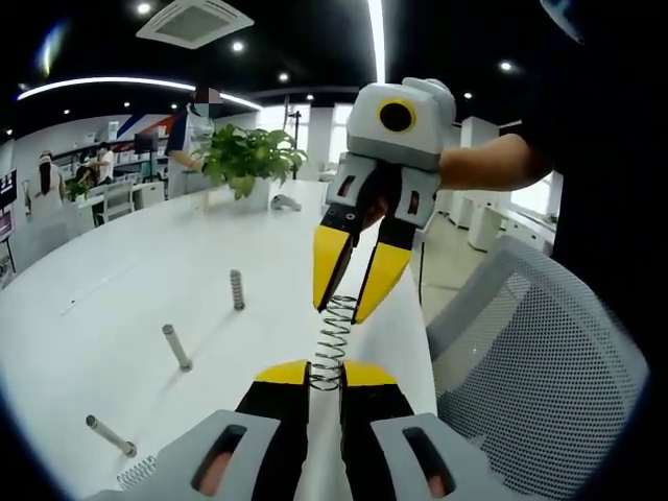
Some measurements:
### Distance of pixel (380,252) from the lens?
12.2 cm

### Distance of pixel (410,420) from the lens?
5.3 cm

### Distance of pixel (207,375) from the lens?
17.6 cm

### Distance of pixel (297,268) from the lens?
39.8 cm

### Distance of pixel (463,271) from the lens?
239.9 cm

